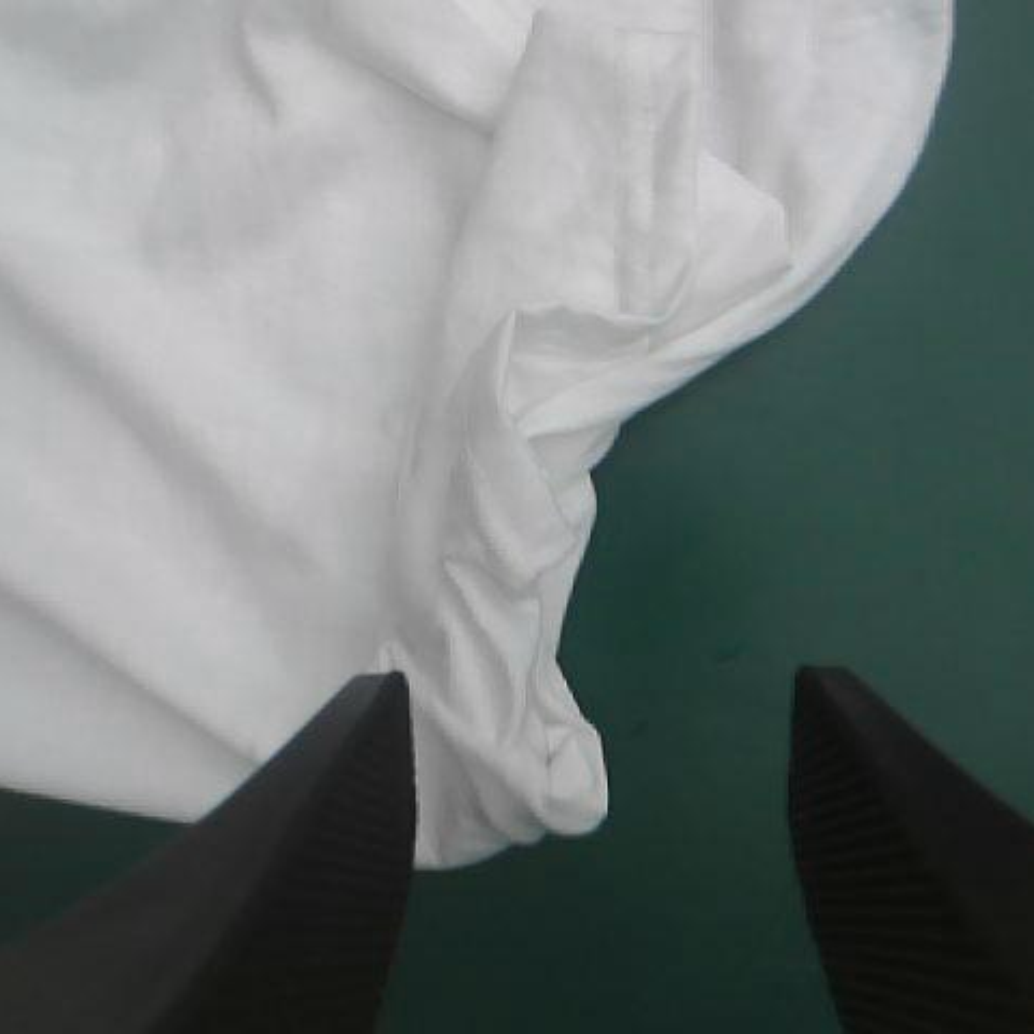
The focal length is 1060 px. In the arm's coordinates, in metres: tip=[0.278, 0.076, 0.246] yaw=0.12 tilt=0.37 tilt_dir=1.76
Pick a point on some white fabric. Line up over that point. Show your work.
White fabric: at (289, 300)
Going straight down, the gripper lands at: (596, 590)
Offset right in the picture: about -0.083 m
Offset up in the picture: about 0.077 m
Picture right, in the arm's axes = (cos(yaw), sin(yaw)) = (cos(0.12), sin(0.12)) = (0.993, 0.120)
Picture up, in the arm's axes = (-sin(yaw), cos(yaw)) = (-0.120, 0.993)
Move = offset right * picture right + offset up * picture up = -0.083 * (0.993, 0.120) + 0.077 * (-0.120, 0.993) = (-0.092, 0.067) m
New position = tip + move = (0.278, 0.076) + (-0.092, 0.067) = (0.186, 0.143) m
Distance to move = sqrt((-0.092)^2 + 0.067^2) = 0.114 m
Lined up to begin with (within 0.02 m)? 0.114 >= 0.02, so no
